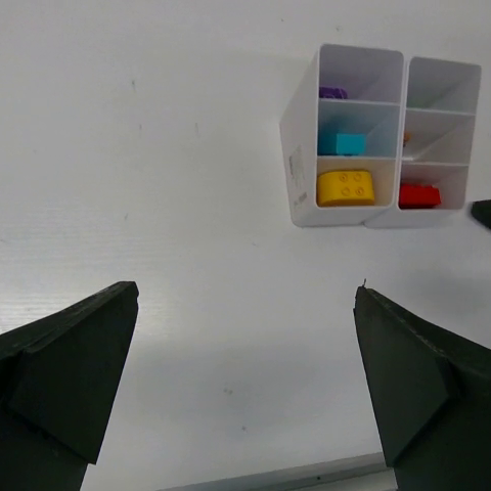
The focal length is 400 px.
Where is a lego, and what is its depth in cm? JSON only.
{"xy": [340, 188], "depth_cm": 43.2}
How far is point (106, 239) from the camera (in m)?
0.416
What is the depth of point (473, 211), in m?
0.265
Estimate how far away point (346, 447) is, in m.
0.436
